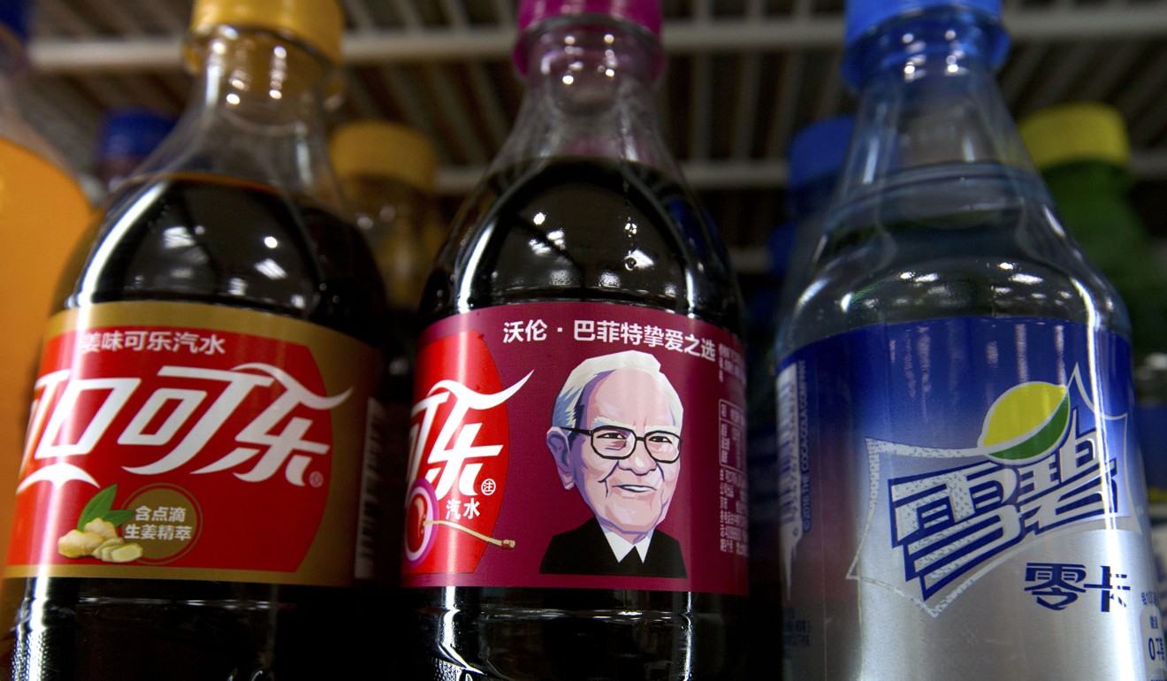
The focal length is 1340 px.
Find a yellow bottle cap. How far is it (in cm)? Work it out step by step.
Pixel: (384, 152)
Opposite edges: (329, 141), (437, 164)
Size in the image = √((437 − 329)² + (164 − 141)²) = 110 px
Real size ≈ 3.0 cm
Distance from the camera = focal length × real size ÷ size in the image = 1340 × 3.0 ÷ 110 = 36.5 cm
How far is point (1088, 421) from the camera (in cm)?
25.0
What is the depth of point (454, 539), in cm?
25.1
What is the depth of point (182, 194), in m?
0.288
